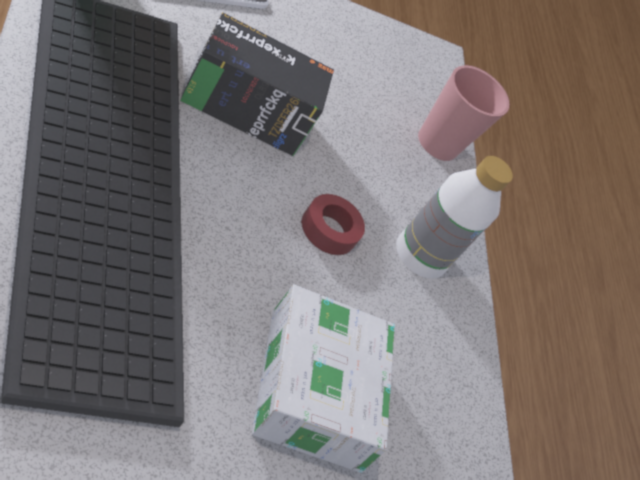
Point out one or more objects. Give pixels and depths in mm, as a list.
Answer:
- box [258,85]: 944 mm

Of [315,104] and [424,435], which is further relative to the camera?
[315,104]

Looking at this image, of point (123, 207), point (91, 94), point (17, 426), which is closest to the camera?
point (17, 426)

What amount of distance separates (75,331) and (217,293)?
0.138m

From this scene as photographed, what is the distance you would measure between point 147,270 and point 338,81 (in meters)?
0.376

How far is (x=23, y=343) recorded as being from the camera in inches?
28.85

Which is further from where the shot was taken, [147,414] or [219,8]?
[219,8]

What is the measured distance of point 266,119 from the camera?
971 mm

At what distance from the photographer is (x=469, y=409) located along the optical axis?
908 millimetres

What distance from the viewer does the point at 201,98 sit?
96.6 cm

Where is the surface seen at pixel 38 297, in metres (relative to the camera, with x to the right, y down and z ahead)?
(-0.205, 0.042, 0.758)

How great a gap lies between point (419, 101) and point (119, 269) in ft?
1.520

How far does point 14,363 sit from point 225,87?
0.346 metres

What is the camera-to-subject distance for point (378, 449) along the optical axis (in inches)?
31.02

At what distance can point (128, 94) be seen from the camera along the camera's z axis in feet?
3.028

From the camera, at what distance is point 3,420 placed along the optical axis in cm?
70.8

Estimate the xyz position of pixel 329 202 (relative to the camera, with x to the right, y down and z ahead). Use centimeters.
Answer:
(0.9, -3.4, 95.5)

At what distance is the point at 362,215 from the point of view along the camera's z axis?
0.994 metres
